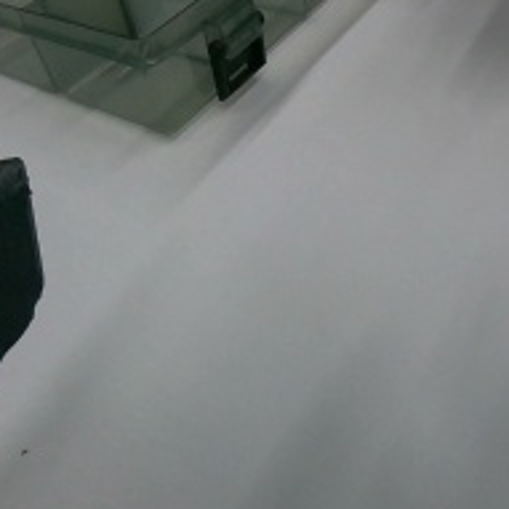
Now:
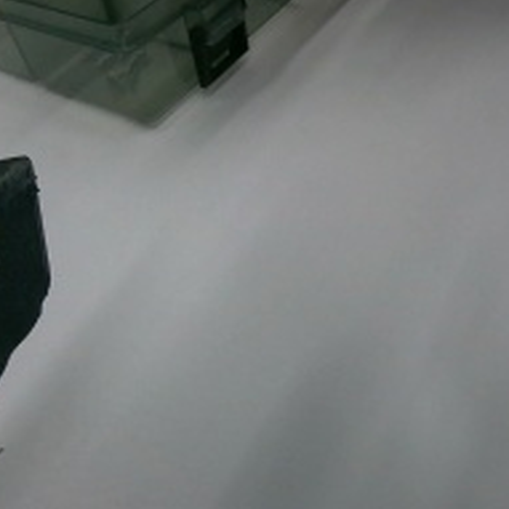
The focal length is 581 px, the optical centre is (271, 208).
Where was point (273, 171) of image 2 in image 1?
[289, 183]
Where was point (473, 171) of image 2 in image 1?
[487, 185]
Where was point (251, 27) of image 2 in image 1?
[269, 41]
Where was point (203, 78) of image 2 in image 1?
[222, 91]
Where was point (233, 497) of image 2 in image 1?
[250, 502]
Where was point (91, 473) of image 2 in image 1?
[112, 476]
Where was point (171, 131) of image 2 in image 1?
[190, 143]
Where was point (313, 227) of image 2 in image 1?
[329, 238]
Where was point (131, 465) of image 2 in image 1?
[151, 469]
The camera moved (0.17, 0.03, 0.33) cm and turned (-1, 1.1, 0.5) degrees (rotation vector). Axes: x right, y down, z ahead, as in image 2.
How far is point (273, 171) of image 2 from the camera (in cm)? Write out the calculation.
Match in image 1: (289, 183)
Lens distortion: small
Without the rotation = (289, 183) rotated by (1, -1.1, -0.5) degrees = (278, 173)
Disparity in x = 278 - 273 = 5 px, too small to triangulate
Estimated depth: about 19.0 cm
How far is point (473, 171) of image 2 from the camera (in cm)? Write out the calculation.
Match in image 1: (487, 185)
Lens distortion: small
Without the rotation = (487, 185) rotated by (1, -1.1, -0.5) degrees = (474, 173)
Disparity in y = 173 - 171 = 2 px, too small to triangulate
Estimated depth: about 18.0 cm
